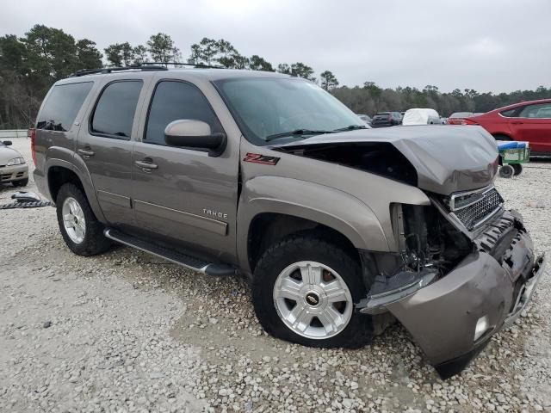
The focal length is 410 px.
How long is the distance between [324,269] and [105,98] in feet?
9.35

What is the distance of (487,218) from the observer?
279 centimetres

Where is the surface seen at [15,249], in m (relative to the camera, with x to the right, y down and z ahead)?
(-3.15, 0.52, 5.01)

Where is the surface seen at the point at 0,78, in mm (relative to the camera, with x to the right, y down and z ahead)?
(-32088, -14914, 48219)

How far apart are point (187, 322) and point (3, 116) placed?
63.0 meters

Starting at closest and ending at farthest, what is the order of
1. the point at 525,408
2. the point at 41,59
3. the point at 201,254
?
the point at 525,408 < the point at 201,254 < the point at 41,59

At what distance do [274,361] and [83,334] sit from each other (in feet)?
4.79

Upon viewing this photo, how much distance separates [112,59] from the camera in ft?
172

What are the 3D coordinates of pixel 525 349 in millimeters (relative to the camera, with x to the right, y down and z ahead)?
(1634, 937, 2701)

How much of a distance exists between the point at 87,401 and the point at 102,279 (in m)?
1.83

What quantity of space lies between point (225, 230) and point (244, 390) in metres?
1.09

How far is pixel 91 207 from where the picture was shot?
4.28 meters

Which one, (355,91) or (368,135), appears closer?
(368,135)

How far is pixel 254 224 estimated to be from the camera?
2.89 meters

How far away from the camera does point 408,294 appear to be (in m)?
2.16

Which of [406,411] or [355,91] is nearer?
[406,411]

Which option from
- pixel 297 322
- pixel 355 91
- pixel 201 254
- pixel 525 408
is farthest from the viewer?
pixel 355 91

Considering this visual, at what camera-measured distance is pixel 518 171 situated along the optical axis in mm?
9203

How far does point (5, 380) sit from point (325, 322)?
6.64 ft

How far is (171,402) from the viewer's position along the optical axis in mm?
2336

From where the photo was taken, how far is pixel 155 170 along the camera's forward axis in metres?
3.37

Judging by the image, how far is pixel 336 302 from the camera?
262 cm

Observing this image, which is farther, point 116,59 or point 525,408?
point 116,59
